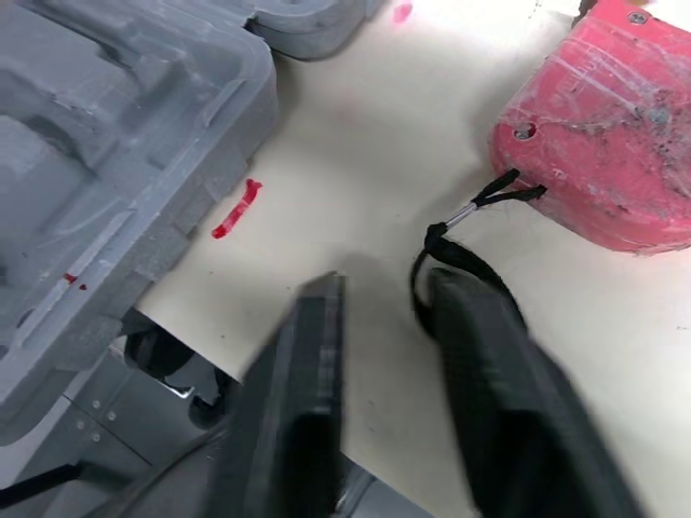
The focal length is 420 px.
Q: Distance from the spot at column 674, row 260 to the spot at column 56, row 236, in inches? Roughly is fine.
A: It's about 6 in.
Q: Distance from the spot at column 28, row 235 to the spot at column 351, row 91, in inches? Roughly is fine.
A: It's about 4 in.
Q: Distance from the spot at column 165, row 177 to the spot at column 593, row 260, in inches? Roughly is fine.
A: It's about 4 in.
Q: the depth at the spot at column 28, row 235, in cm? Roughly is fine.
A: 11 cm.
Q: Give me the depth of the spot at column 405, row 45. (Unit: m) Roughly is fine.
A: 0.13 m from the camera.
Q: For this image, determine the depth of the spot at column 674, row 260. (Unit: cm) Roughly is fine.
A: It's 10 cm away.
